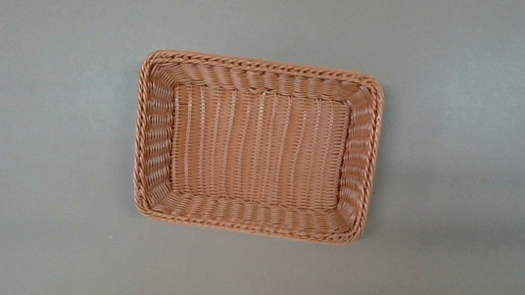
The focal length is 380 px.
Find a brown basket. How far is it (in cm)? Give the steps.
Location: (254, 146)
Endpoints: (137, 132), (374, 161)
Size in the image = √((374 - 137)² + (161 - 132)²) = 239 px
Physical size ≈ 34.3 cm
Depth = focal length · physical size / size in the image = 380 · 34.3 / 239 = 54.5 cm
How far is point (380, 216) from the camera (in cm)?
61.6
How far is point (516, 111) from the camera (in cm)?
57.9
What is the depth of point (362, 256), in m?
0.629
